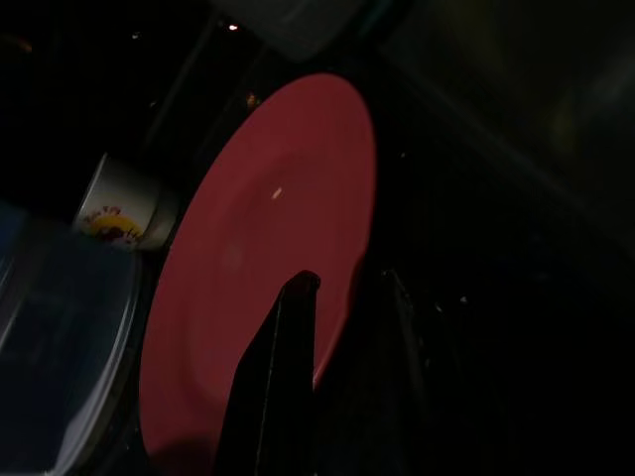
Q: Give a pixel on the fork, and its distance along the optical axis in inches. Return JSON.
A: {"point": null, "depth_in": null}
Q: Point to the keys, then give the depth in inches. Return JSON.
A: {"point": null, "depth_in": null}
